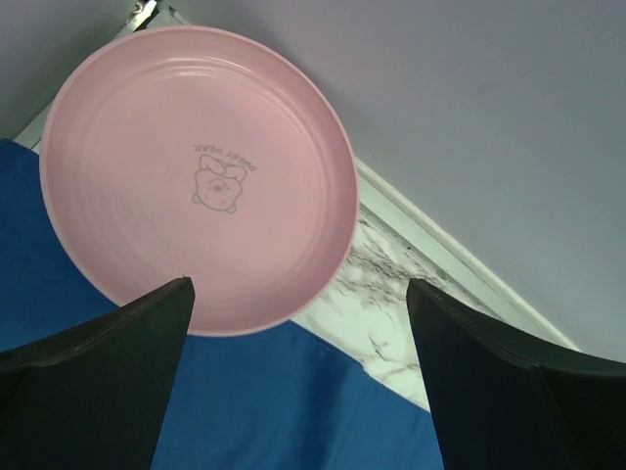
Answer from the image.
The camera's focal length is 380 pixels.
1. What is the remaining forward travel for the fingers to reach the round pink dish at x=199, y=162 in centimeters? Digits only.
12.5
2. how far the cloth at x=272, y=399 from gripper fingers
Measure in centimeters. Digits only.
15.0
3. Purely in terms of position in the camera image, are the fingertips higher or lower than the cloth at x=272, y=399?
Higher
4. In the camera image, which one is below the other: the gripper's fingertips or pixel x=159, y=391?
Pixel x=159, y=391
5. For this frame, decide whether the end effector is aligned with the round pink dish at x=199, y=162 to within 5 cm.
No
